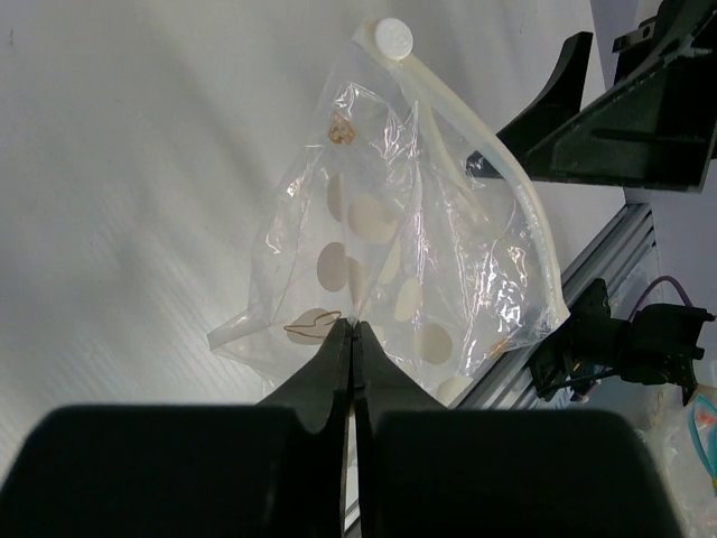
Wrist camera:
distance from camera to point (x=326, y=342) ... 12 cm
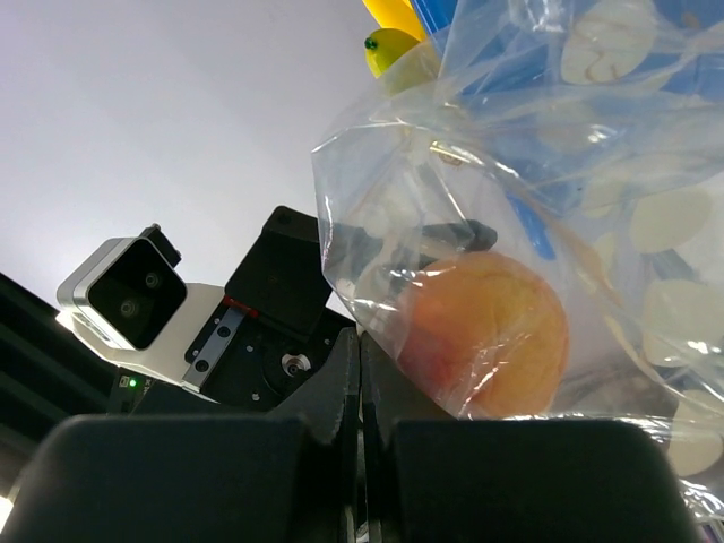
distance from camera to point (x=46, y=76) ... 54 cm
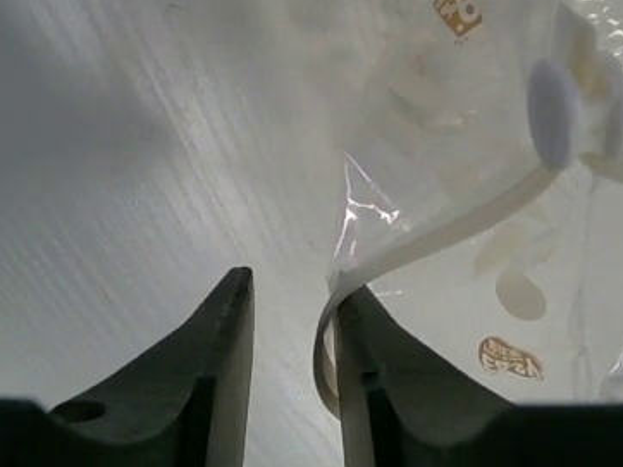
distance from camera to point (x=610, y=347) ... 32 cm
